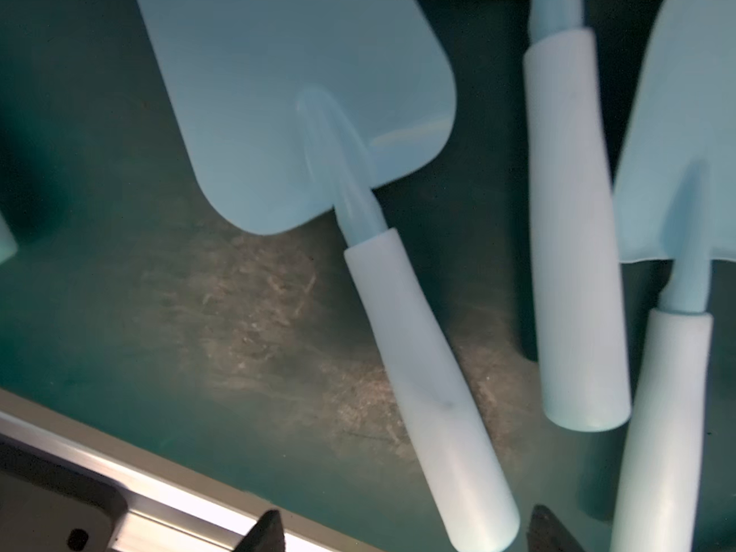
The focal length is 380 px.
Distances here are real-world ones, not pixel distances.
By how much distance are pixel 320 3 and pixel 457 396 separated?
10.7 cm

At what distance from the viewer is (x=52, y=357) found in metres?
0.141

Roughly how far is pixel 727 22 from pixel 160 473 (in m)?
0.228

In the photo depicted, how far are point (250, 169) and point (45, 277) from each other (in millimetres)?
76

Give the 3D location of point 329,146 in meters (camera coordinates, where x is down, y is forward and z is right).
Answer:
(-0.034, 0.108, -0.010)

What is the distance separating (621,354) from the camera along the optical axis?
0.102 metres

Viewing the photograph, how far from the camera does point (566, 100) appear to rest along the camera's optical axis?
0.313 ft

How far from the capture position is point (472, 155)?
0.374ft

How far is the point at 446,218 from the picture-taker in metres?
0.120

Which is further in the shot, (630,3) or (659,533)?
(659,533)

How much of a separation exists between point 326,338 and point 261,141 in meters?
0.062

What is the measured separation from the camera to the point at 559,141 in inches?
3.85

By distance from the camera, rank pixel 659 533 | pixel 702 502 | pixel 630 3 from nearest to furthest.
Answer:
1. pixel 630 3
2. pixel 659 533
3. pixel 702 502

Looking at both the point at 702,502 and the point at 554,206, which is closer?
the point at 554,206

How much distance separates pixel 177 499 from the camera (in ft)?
0.519

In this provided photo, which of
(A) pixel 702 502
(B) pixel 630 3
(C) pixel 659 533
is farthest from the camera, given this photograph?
(A) pixel 702 502

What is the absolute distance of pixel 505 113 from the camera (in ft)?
0.362

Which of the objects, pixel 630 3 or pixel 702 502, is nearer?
pixel 630 3

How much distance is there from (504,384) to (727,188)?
91 mm

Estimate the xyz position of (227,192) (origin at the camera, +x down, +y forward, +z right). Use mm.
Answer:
(-23, 117, -40)

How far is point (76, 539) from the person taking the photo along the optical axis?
15.8 cm

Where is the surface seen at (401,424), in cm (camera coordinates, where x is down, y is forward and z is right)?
(5.3, 14.4, 1.3)

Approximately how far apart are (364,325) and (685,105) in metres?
0.113
